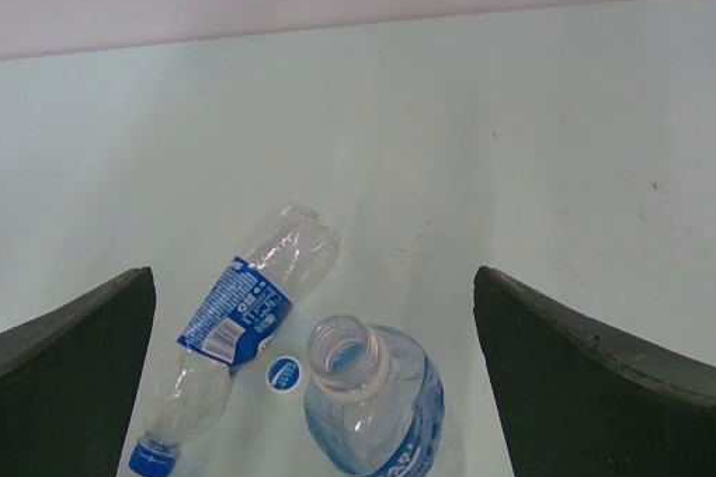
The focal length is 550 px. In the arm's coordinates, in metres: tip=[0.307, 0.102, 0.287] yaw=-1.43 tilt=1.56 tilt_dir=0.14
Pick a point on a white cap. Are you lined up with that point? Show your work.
White cap: pixel (284, 373)
Where the gripper would land if lowered vertically: (366, 378)
Offset right in the picture ≈ -0.096 m
Offset up in the picture ≈ 0.085 m
Picture right, in the arm's axes = (cos(yaw), sin(yaw)) = (cos(-1.43), sin(-1.43)) = (0.140, -0.990)
Picture up, in the arm's axes = (-sin(yaw), cos(yaw)) = (0.990, 0.140)
Move = offset right × picture right + offset up × picture up = -0.096 × (0.140, -0.990) + 0.085 × (0.990, 0.140) = (0.071, 0.107) m
Goal = tip + move = (0.307, 0.102) + (0.071, 0.107) = (0.378, 0.209) m
Length of the move = √(0.071² + 0.107²) = 0.128 m
Lined up (within 0.02 m)? 0.128 ≥ 0.02, so no
